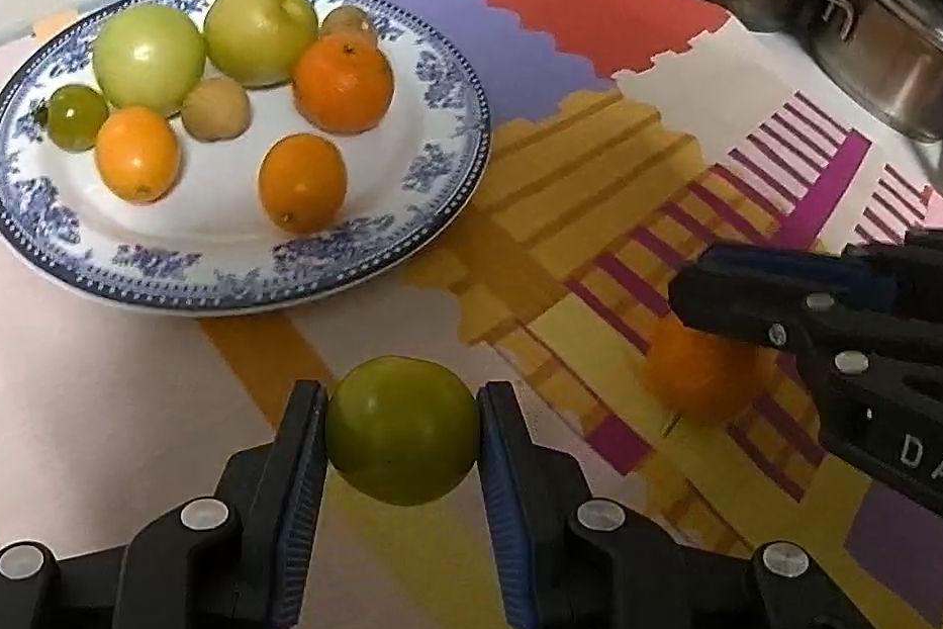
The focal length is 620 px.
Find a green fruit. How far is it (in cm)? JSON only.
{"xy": [401, 431], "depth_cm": 10.3}
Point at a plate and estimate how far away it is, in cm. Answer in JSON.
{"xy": [455, 203], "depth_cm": 22.2}
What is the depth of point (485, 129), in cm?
25.2
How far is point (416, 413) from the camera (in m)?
0.10
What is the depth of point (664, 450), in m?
0.18
